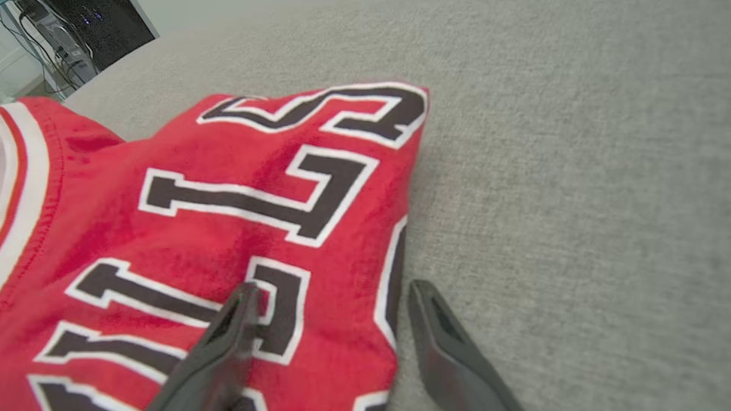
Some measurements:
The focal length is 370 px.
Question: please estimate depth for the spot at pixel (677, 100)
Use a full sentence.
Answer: The spot at pixel (677, 100) is at a depth of 0.110 meters.

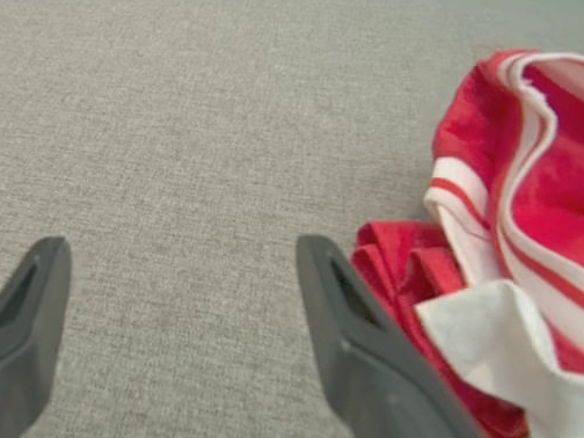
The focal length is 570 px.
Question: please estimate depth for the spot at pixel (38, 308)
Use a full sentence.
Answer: The spot at pixel (38, 308) is at a depth of 0.080 meters.

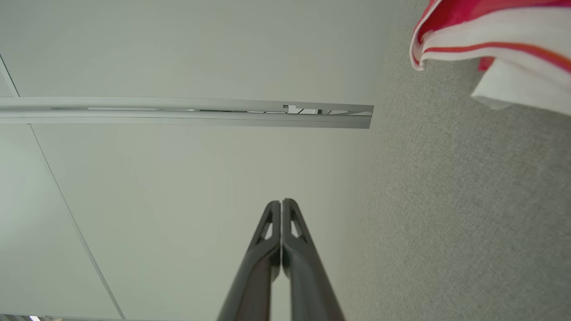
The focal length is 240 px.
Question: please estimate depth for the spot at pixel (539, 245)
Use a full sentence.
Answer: The spot at pixel (539, 245) is at a depth of 0.120 meters.

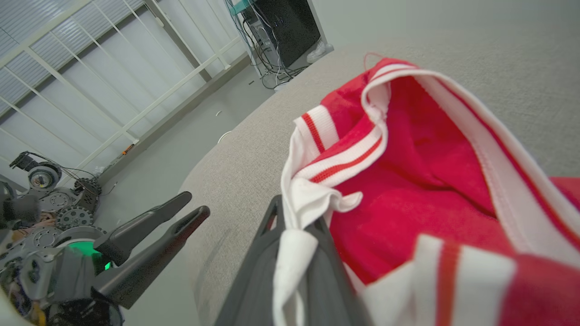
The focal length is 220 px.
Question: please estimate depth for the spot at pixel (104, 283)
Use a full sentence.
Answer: The spot at pixel (104, 283) is at a depth of 0.123 meters.

